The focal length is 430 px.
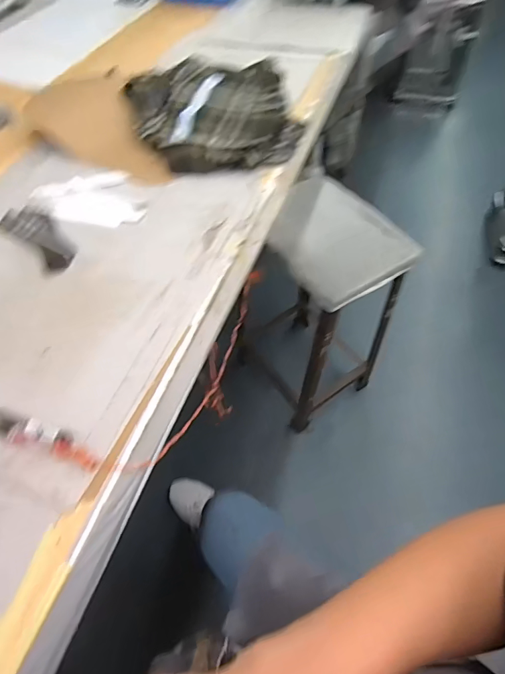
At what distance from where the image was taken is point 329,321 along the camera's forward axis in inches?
34.24

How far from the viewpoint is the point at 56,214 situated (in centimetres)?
65.5

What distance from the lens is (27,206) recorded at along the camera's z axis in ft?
2.18

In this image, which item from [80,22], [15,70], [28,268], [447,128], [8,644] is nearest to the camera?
[8,644]

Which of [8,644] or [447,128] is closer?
[8,644]

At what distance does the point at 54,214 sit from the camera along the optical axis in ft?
2.15

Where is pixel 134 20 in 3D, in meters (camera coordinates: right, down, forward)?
(-0.297, -0.795, 1.115)

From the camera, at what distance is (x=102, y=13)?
3.744 ft

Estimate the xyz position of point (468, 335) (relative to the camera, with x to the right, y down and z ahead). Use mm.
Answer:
(847, -3, 1692)

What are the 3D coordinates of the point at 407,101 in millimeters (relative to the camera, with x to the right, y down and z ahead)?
(794, -1203, 2265)

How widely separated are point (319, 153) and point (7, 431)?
159.6 centimetres

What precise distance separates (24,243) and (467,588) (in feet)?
2.11

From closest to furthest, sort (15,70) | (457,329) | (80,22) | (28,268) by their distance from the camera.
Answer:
(28,268), (15,70), (80,22), (457,329)

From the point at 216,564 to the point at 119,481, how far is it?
28.9 centimetres

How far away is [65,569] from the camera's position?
35.7cm

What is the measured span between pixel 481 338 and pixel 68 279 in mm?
1557

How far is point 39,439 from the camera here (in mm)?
432

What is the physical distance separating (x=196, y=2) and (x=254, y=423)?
44.63 inches

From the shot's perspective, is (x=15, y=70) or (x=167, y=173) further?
(x=15, y=70)

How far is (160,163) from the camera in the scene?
0.73m

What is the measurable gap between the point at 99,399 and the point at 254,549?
303 millimetres

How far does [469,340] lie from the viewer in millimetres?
1695

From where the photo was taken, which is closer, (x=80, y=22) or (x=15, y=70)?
(x=15, y=70)
